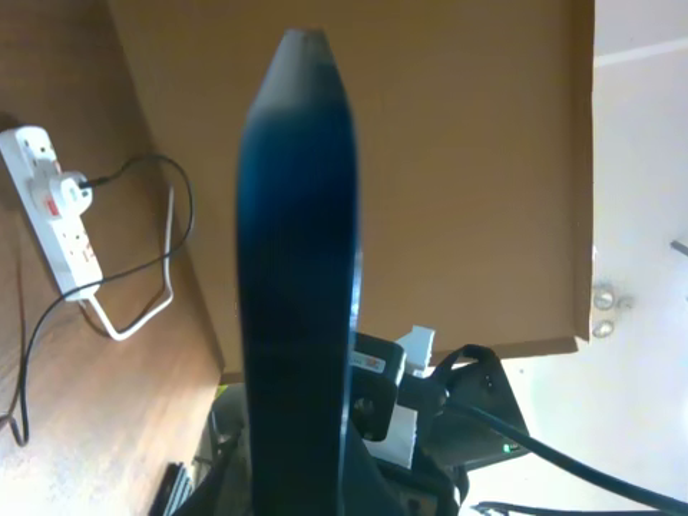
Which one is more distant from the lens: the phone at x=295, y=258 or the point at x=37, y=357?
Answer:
point at x=37, y=357
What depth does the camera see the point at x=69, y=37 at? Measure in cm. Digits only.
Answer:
65.0
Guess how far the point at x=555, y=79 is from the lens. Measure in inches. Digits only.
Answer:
32.2
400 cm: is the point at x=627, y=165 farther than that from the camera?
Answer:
no
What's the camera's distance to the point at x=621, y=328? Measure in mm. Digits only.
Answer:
2731
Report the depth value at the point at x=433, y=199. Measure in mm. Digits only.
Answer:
894
